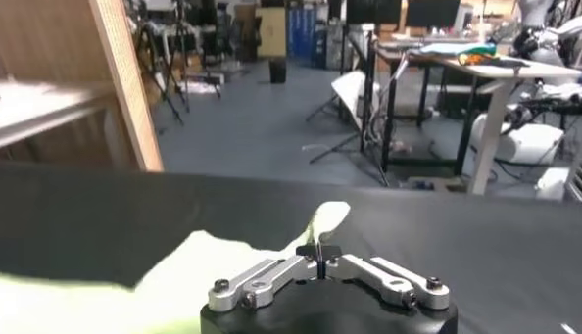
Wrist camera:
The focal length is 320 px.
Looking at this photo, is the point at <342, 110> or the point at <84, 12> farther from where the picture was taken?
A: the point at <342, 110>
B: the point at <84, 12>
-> A: the point at <342, 110>
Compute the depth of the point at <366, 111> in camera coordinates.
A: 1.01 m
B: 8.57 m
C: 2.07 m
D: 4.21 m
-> C: 2.07 m
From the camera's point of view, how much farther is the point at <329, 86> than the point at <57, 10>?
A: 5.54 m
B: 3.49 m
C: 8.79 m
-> B: 3.49 m
